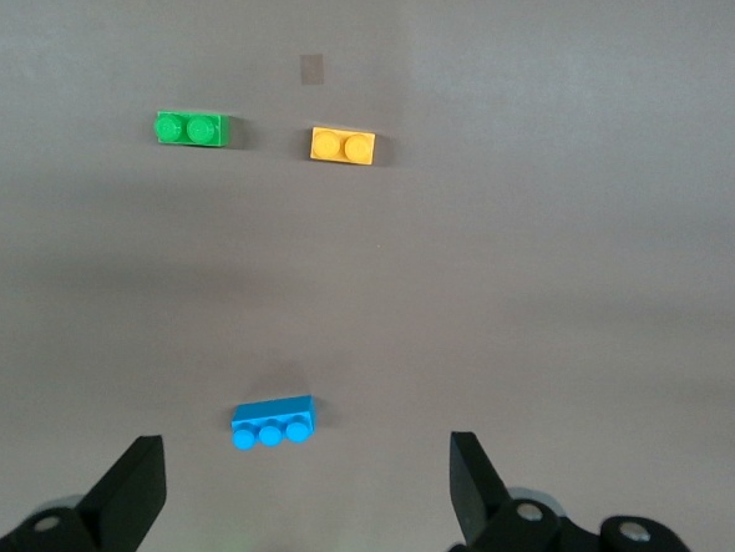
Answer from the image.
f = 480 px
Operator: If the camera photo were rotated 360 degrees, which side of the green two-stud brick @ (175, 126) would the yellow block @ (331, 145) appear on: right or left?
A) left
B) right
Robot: B
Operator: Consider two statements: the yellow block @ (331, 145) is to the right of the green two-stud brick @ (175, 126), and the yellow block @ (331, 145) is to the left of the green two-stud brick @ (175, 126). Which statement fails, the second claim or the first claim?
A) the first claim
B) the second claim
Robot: B
